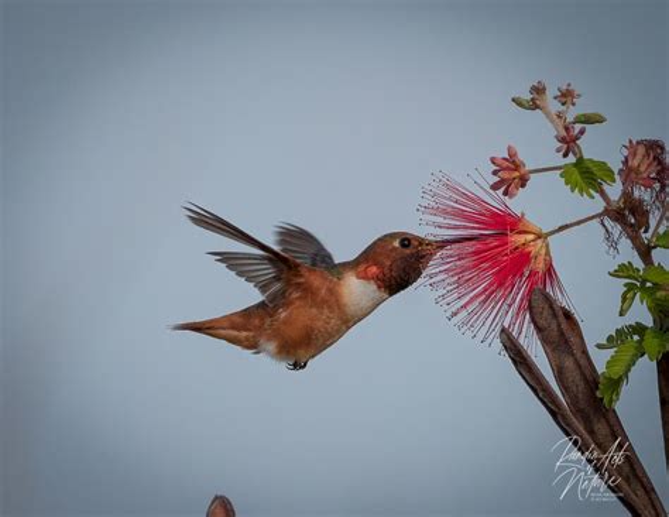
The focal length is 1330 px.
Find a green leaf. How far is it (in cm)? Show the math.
Pixel: (587, 175)
Edges: (561, 177), (614, 174)
Apparent size = sqrt((614 - 561)**2 + (177 - 174)**2) = 53 px
True size ~ 1.3 cm
Depth = focal length * true size / apparent size = 1330 * 1.3 / 53 = 32.6 cm
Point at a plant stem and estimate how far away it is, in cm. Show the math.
Pixel: (573, 223)
Edges: (544, 235), (604, 212)
Apparent size = sqrt((604 - 544)**2 + (235 - 212)**2) = 64 px
True size ~ 1.6 cm
Depth = focal length * true size / apparent size = 1330 * 1.6 / 64 = 33.2 cm
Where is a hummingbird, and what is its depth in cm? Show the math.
Pixel: (305, 288)
Edges: (172, 328), (426, 266)
Apparent size = sqrt((426 - 172)**2 + (328 - 266)**2) = 261 px
True size ~ 7.6 cm
Depth = focal length * true size / apparent size = 1330 * 7.6 / 261 = 38.7 cm
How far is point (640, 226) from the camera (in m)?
0.339
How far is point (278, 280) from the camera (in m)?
0.387
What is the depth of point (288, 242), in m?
0.422
